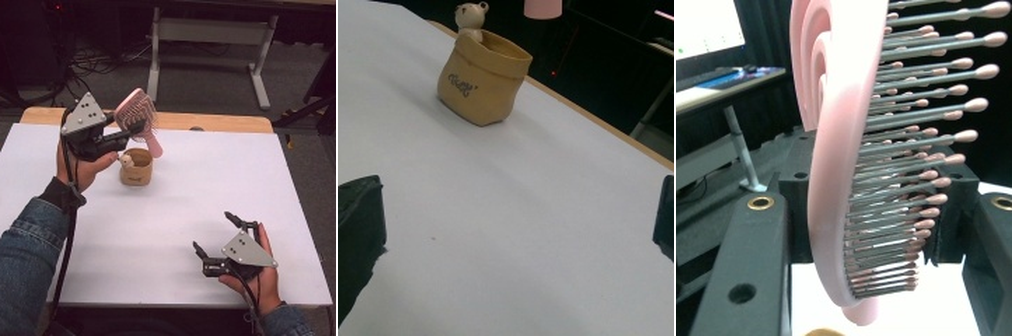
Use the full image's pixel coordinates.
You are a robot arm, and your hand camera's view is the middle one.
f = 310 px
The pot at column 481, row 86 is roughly 75 mm across.
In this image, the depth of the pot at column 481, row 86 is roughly 293 mm.
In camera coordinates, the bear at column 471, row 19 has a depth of 281 mm.
